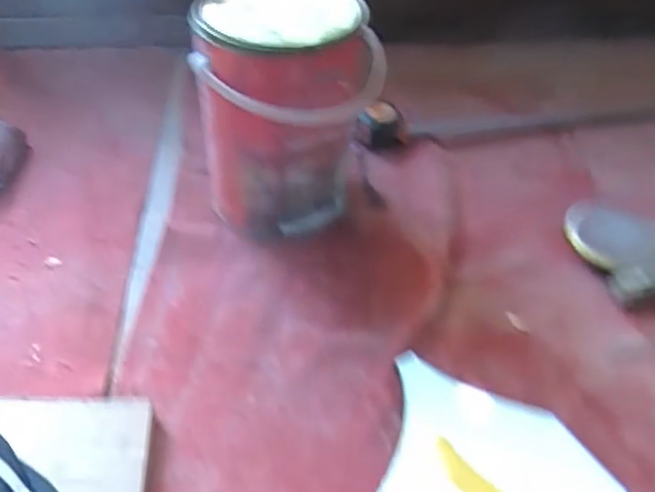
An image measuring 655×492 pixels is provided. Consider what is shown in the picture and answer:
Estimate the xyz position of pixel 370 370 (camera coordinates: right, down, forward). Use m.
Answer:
(0.040, 0.123, 0.598)

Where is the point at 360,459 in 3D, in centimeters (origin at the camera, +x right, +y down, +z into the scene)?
(2.7, 18.8, 53.1)

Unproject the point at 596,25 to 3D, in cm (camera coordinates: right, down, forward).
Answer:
(50.2, -41.8, 121.0)

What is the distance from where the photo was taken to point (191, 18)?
0.564 metres

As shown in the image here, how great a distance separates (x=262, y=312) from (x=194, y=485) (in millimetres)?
196

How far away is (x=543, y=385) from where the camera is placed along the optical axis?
0.618 metres

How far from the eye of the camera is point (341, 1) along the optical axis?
24.07 inches

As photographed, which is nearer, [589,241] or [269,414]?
[269,414]

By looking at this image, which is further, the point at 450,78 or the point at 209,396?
the point at 450,78

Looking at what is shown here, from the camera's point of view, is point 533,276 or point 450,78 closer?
point 533,276

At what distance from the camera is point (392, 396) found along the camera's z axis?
0.585 m

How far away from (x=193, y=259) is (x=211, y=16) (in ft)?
0.881

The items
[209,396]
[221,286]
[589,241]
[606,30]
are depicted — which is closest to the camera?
[209,396]

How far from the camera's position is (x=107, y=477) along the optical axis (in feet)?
1.572

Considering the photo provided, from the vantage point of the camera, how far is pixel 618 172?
2.830ft

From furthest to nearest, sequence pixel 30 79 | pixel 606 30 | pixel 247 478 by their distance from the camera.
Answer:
pixel 606 30
pixel 30 79
pixel 247 478

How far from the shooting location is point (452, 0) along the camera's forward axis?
1.076 m

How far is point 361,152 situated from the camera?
847 millimetres

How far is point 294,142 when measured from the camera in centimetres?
62.5

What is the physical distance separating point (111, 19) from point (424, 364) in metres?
0.828

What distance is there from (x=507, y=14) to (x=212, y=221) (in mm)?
731

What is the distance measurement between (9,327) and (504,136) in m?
0.712

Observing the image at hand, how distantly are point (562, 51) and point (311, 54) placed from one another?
716 millimetres
